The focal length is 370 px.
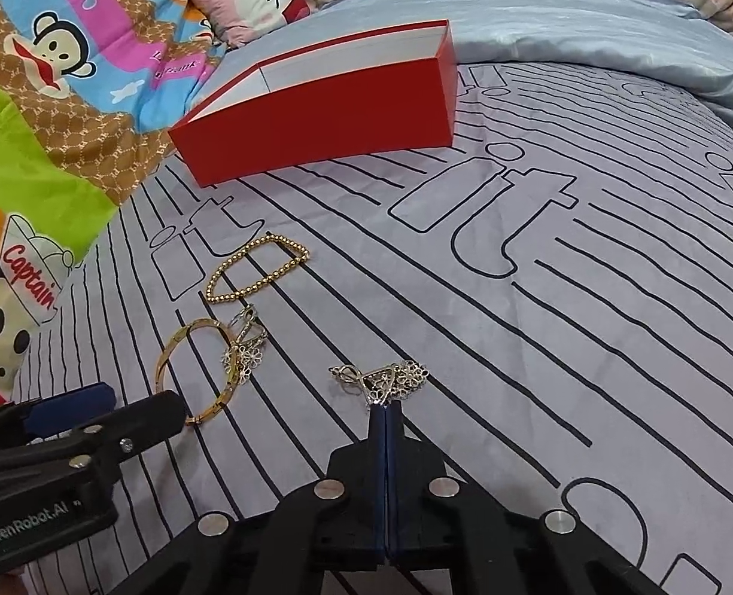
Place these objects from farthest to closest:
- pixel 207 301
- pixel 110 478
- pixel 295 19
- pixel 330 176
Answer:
pixel 295 19
pixel 330 176
pixel 207 301
pixel 110 478

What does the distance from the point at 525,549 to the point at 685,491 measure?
8.2 centimetres

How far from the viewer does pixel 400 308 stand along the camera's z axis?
0.162 metres

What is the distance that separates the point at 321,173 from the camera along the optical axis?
255mm

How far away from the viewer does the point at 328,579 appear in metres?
0.097

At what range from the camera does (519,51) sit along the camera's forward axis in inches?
12.70

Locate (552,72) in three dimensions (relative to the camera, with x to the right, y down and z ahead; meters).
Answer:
(0.189, -0.241, 0.302)

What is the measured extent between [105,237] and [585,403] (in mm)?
426

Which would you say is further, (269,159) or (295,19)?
(295,19)

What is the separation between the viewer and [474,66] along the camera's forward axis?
1.132 feet

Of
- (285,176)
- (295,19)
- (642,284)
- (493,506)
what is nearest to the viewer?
(493,506)

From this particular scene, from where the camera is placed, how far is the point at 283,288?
0.622 feet

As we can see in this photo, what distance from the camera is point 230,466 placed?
13.5 cm

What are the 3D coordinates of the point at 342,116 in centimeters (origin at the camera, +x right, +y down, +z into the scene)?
(-1.7, -12.4, 23.3)

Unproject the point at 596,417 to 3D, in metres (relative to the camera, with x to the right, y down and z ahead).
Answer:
(0.081, 0.041, 0.108)

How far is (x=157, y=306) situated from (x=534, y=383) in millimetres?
221

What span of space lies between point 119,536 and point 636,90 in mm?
519

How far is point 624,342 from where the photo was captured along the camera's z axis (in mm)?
120

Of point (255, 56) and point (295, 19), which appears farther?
point (295, 19)

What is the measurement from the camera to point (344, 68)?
360 mm

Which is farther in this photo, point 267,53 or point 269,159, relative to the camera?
point 267,53

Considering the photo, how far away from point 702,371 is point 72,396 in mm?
290

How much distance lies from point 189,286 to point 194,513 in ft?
0.457
